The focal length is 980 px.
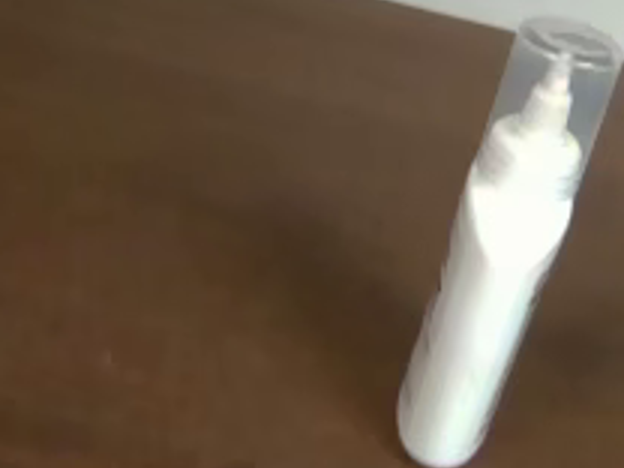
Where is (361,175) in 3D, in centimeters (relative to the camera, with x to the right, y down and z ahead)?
(2.4, -2.7, 44.9)

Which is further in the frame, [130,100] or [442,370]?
[130,100]

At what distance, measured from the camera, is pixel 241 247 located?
394 millimetres

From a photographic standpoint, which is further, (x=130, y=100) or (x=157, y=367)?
(x=130, y=100)

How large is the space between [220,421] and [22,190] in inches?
5.53

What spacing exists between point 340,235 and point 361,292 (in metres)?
0.035

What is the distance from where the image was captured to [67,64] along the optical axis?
0.487m

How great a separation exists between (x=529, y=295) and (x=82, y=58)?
30.1cm

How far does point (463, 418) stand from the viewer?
0.992ft

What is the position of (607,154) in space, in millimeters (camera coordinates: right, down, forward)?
(157, -42, 505)

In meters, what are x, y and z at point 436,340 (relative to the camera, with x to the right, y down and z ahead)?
(0.038, 0.031, 0.292)

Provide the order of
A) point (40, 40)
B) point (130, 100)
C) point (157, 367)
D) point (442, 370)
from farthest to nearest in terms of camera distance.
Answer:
1. point (40, 40)
2. point (130, 100)
3. point (157, 367)
4. point (442, 370)

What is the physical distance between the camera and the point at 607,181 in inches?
19.08

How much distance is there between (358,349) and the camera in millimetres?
357

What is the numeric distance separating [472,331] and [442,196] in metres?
0.172

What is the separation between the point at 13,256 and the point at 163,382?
0.268 feet

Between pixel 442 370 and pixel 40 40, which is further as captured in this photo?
pixel 40 40

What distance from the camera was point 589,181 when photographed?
48.2 centimetres

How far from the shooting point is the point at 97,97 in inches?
18.42

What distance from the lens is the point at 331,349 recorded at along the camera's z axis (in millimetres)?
355

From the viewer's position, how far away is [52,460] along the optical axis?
0.985ft

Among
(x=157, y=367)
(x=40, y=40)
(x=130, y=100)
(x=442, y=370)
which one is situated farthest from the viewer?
(x=40, y=40)

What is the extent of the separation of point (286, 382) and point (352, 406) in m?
0.024
